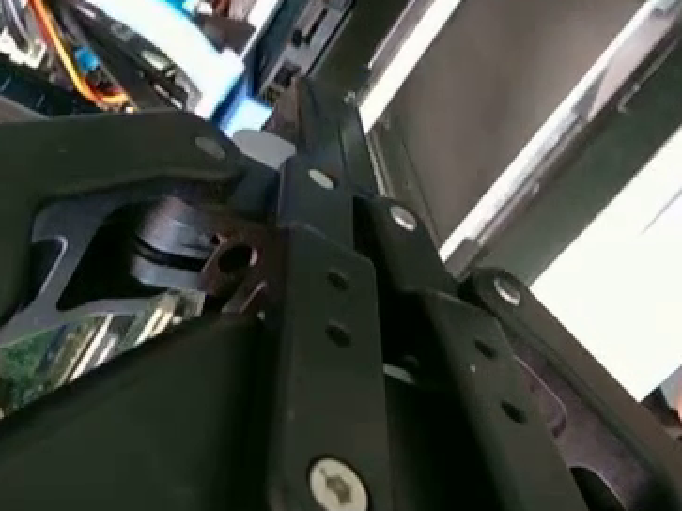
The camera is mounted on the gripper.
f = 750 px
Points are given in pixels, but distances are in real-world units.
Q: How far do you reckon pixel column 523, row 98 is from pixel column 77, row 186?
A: 19.5cm
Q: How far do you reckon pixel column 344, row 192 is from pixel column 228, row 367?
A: 5.4cm
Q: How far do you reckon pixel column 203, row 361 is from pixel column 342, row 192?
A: 5.5cm
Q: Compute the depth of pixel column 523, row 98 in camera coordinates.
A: 25.3cm
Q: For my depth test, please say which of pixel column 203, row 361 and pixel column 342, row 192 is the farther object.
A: pixel column 342, row 192
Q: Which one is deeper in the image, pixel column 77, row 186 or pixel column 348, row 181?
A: pixel column 348, row 181
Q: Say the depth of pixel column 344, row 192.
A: 12.9cm
